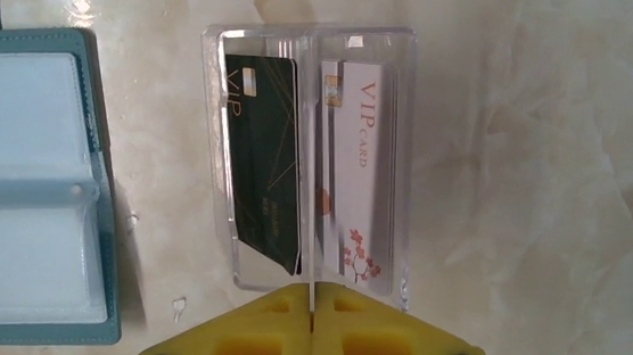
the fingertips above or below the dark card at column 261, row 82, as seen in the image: below
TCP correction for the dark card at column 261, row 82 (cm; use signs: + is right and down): -1.9, -1.7
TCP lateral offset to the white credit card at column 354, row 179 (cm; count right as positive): +1.6
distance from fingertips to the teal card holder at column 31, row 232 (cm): 17.4
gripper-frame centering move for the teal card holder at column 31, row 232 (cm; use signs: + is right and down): -13.1, +5.7
